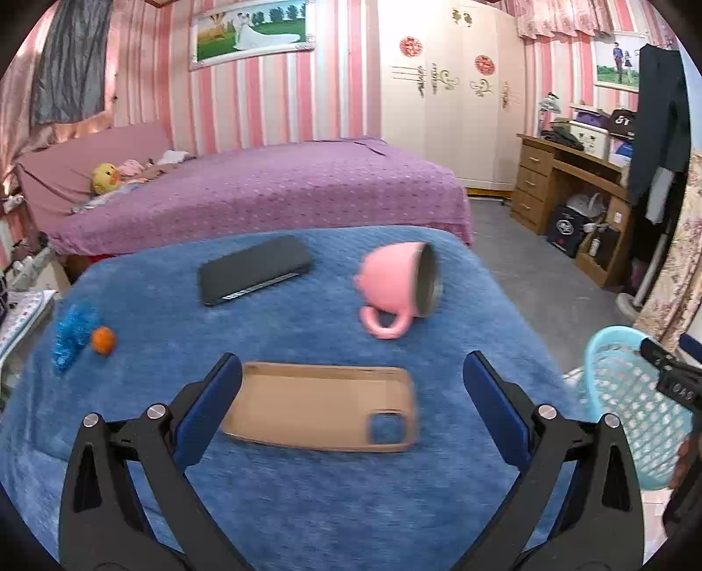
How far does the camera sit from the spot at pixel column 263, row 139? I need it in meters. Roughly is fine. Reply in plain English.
The distance from the camera to the spot at pixel column 263, row 139 is 2.49 m.
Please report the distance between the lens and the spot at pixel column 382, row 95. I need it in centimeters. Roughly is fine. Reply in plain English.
From the lens, the spot at pixel column 382, row 95 is about 188 cm away.
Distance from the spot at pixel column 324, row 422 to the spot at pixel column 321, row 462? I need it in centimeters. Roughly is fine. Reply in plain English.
Measured in 3D, the distance from the spot at pixel column 321, row 462 to the spot at pixel column 324, row 422 is 3 cm.
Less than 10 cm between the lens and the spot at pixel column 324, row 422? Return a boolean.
false
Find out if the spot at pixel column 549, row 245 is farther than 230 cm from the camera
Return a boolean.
false
